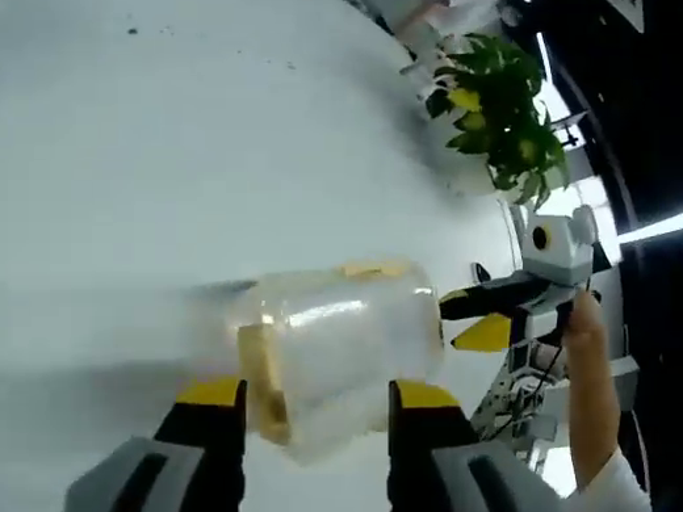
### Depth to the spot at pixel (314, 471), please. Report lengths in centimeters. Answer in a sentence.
Looking through the camera, the spot at pixel (314, 471) is about 19.1 centimeters away.

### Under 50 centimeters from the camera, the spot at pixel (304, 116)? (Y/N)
Y.

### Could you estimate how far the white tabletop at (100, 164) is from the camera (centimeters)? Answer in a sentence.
The range from the camera to the white tabletop at (100, 164) is 12.9 centimeters.

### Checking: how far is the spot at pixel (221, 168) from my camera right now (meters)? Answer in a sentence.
The spot at pixel (221, 168) lies at roughly 0.201 meters from the camera.

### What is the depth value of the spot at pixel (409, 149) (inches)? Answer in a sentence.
From the lens, the spot at pixel (409, 149) is about 18.8 inches away.

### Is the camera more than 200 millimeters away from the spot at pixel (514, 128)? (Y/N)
Y.

